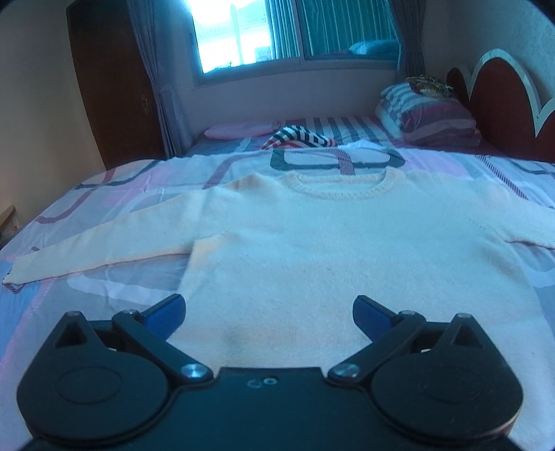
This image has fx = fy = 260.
Find the depth of point column 448, row 73.
=> around 1319mm
Find the depth of point column 183, row 83.
=> around 1745mm
Find the depth of point column 289, row 195.
=> around 365mm
Find the depth of point column 356, row 235.
=> around 275mm
Find the depth of point column 391, row 187.
=> around 347mm
